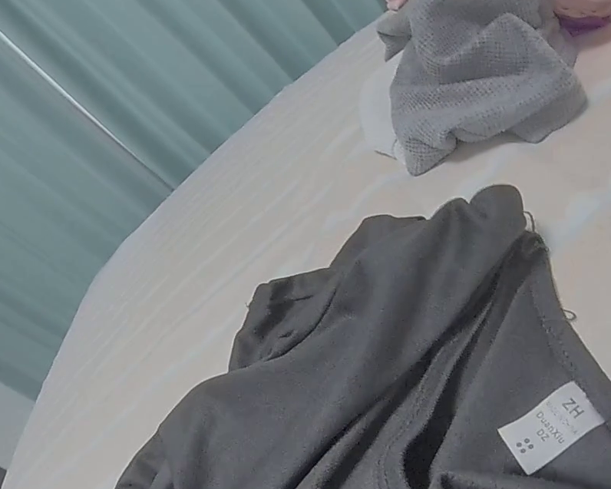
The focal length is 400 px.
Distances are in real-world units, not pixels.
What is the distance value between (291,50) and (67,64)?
30.14 inches

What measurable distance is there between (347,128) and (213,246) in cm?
21.3

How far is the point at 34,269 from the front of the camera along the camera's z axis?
1633 mm

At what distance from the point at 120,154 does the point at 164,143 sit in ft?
0.56

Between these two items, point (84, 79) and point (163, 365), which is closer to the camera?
point (163, 365)

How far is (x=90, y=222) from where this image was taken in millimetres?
1556

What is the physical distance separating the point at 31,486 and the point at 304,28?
55.37 inches

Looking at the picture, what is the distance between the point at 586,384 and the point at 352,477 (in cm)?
9.2

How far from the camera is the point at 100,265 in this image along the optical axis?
1660 millimetres

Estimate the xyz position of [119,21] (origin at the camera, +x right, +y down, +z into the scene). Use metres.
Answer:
(-0.621, -0.751, 1.225)

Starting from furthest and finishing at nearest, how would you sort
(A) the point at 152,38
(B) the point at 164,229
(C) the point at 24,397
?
(C) the point at 24,397
(A) the point at 152,38
(B) the point at 164,229

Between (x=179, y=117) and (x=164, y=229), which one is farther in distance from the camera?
(x=179, y=117)

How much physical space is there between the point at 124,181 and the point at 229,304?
1.34 m

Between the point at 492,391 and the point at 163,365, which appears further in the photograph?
the point at 163,365

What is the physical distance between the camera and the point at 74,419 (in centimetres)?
48.2

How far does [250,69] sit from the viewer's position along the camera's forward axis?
4.420 feet

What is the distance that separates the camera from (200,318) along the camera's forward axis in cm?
37.1

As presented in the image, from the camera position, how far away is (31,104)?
1307mm

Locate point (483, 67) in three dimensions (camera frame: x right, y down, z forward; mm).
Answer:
(110, -118, 236)

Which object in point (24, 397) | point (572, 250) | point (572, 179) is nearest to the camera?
point (572, 250)

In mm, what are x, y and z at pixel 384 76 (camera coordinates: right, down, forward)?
(66, -151, 345)

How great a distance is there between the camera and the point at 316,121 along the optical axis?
22.73 inches

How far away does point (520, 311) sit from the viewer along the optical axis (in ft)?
0.45
